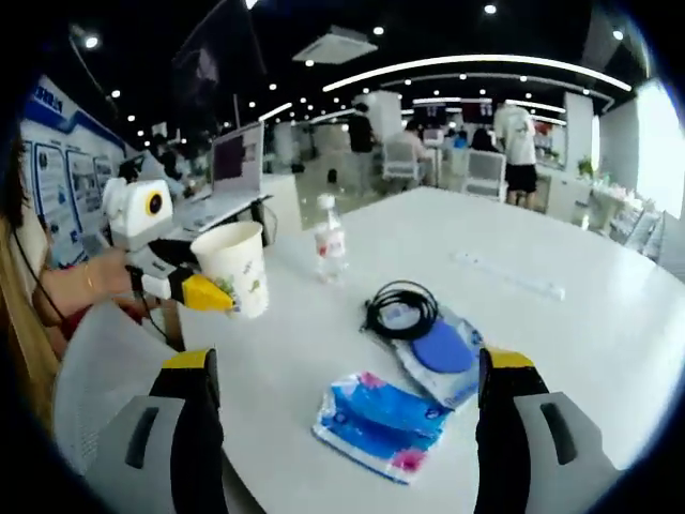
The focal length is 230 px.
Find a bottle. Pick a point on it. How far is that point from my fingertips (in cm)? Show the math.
Where the fingertips would meet: pixel (366, 345), depth ≈ 12.8 cm
Bottle: pixel (329, 235), depth ≈ 41.6 cm
Forward = object depth - fingertip depth = 41.6 - 12.8 = 28.8 cm
Right of the fingertips ≈ -4.5 cm
Down from the fingertips ≈ -8.8 cm
Distance = √(forward² + right² + down²) = √(28.8² + (-4.5)² + (-8.8)²) = 30.4 cm
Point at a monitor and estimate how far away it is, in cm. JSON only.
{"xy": [237, 150], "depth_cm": 67.0}
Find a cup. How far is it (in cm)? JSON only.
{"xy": [229, 252], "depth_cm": 16.2}
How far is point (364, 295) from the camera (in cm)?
42.2
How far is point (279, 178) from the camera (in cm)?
200.9
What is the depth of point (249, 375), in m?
0.28
